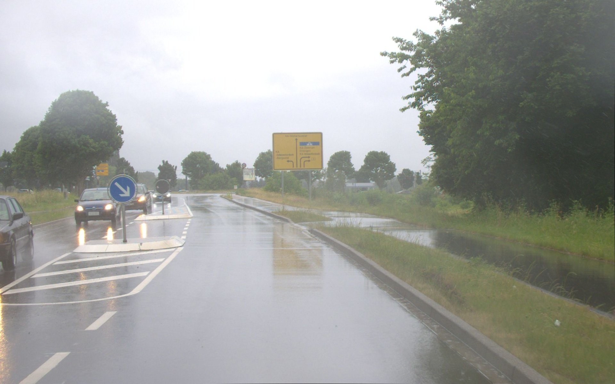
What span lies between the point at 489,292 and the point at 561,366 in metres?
4.66

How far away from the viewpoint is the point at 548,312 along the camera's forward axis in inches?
452

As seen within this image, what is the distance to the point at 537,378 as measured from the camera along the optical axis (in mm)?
7796

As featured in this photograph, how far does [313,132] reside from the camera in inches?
3105

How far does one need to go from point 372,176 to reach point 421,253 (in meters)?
59.7

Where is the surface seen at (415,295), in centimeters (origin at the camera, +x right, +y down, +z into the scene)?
(141, 137, 1407)

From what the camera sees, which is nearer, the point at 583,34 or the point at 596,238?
the point at 596,238

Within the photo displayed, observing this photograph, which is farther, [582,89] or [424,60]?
[424,60]

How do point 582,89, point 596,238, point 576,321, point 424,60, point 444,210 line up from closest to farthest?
point 576,321 → point 596,238 → point 582,89 → point 424,60 → point 444,210

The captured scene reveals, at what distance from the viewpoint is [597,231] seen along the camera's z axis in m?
23.4

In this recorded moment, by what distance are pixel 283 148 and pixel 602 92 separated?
48.4 metres

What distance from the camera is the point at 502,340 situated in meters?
9.58

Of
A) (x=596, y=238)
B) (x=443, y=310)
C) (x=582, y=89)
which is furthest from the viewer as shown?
(x=582, y=89)

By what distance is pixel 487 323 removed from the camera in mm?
10824

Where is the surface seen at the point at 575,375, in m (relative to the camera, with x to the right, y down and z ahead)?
(1.96, 1.36, 7.98)

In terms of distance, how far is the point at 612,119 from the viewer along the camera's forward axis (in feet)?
116

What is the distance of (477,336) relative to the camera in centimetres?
995

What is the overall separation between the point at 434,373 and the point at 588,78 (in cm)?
2374

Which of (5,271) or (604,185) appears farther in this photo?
(604,185)

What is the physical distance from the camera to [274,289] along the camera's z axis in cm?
7849

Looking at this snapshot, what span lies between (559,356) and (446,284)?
6.28 metres

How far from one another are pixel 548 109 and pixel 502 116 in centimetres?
311

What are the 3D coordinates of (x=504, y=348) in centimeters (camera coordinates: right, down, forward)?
(165, 133, 912)
